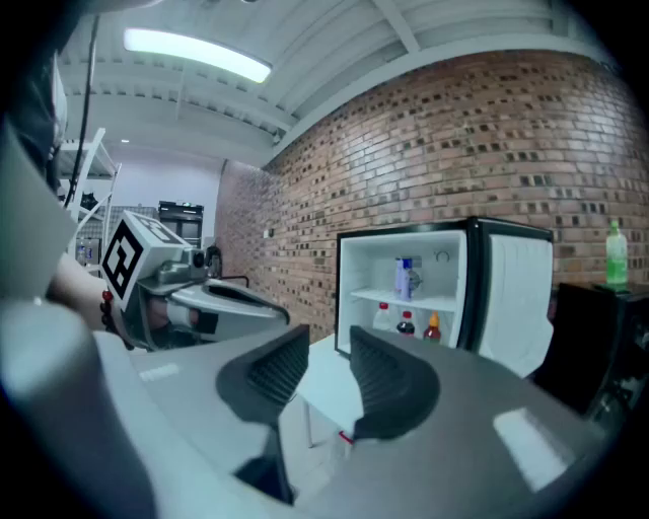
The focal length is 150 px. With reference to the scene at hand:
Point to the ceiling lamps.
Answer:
(198, 56)

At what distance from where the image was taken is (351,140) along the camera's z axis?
963mm

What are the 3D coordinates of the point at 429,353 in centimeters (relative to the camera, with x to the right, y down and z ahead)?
(5.3, 5.1, 6.2)

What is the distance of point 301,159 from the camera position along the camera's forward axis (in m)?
1.382

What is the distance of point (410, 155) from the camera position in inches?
27.32

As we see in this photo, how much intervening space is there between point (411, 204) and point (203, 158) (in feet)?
23.439

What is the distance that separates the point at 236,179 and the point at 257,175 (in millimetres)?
1615

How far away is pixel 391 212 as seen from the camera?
787mm

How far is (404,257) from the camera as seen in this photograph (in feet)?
1.893

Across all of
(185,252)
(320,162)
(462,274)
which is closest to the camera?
(185,252)

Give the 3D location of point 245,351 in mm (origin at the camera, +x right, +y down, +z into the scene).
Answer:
(-39, 47, 62)

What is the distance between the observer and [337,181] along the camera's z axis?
1.063 meters

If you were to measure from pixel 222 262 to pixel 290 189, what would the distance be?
12.705 ft

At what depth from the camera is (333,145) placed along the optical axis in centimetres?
108.9

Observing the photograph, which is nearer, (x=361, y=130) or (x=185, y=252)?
(x=185, y=252)

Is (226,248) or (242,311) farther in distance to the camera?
(226,248)

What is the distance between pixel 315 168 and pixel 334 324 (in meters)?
1.292

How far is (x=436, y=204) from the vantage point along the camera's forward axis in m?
0.622
